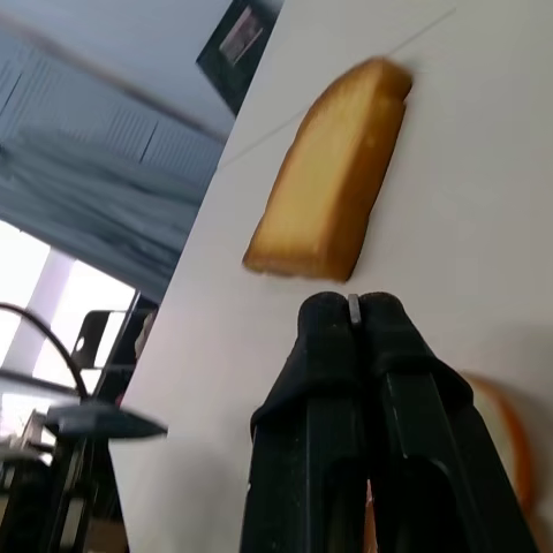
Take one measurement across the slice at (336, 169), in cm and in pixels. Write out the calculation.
Actual span ~ 13.7 cm
Endpoints: (294, 274), (382, 59)
Apparent span = sqrt((382 - 294)**2 + (274 - 59)**2) = 232 px
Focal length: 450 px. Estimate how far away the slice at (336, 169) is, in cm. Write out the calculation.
Distance = focal length * actual span / apparent span = 450 * 13.7 / 232 = 26.6 cm
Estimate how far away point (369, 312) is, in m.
0.089
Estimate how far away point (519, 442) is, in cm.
11.8
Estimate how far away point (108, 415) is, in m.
0.204
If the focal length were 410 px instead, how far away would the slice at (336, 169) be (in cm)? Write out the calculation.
Distance = focal length * actual span / apparent span = 410 * 13.7 / 232 = 24.2 cm
